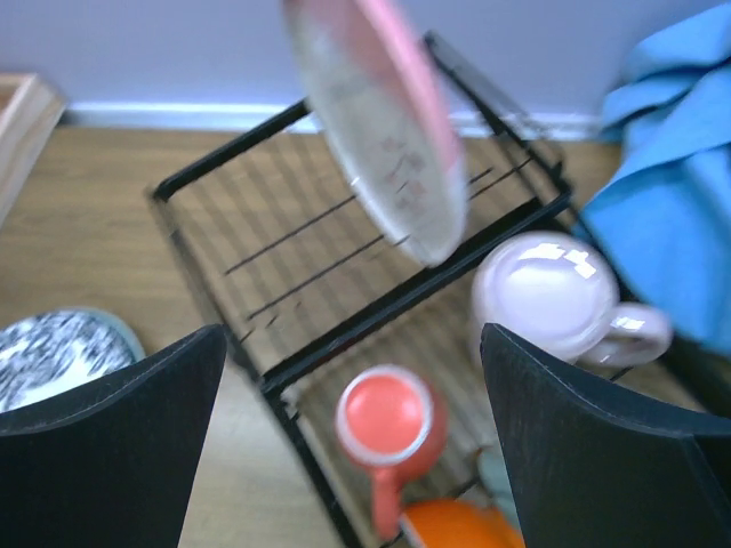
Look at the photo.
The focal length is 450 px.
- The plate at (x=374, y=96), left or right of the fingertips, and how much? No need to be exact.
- 11 mm to the right
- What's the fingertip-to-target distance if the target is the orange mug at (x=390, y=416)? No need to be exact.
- around 141 mm
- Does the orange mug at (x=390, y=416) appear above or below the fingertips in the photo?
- below
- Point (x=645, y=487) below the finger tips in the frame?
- yes
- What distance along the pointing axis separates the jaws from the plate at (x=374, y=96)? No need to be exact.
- around 172 mm
